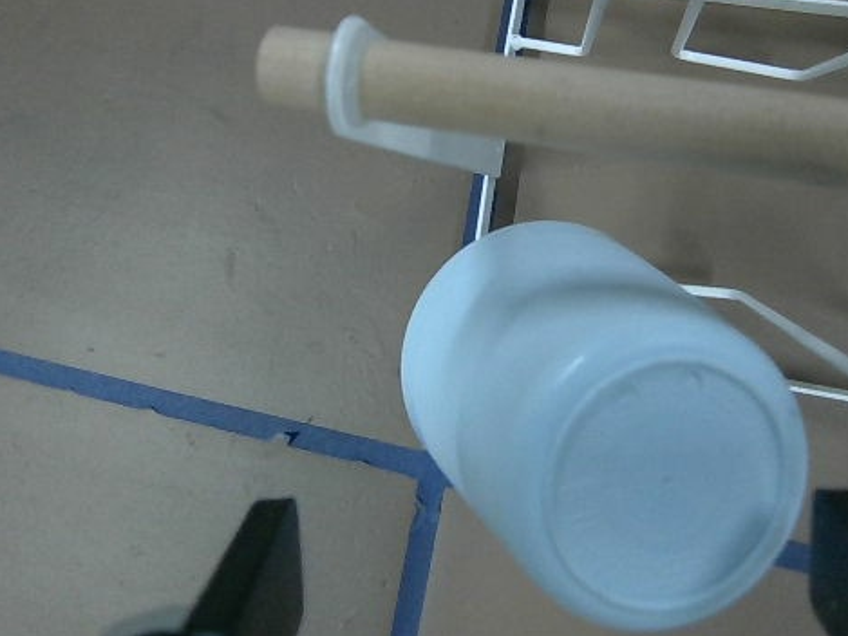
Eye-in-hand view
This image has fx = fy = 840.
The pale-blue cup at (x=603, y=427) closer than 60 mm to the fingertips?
Yes.

